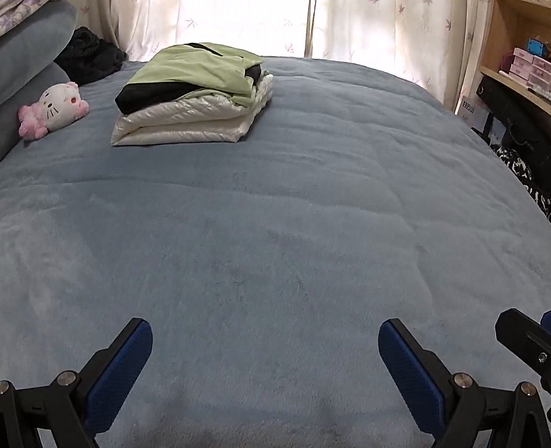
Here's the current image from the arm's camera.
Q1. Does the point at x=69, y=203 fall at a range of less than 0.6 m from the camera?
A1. Yep

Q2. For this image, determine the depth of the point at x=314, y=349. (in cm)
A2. That's 21.5 cm.

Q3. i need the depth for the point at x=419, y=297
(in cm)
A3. Its depth is about 26.2 cm.

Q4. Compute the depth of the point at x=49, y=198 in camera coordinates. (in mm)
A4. The point at x=49, y=198 sits about 338 mm away.

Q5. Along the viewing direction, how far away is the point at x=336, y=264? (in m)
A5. 0.288 m from the camera.

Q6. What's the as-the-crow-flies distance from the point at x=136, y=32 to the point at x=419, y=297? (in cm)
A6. Around 156.7 cm, point to point.

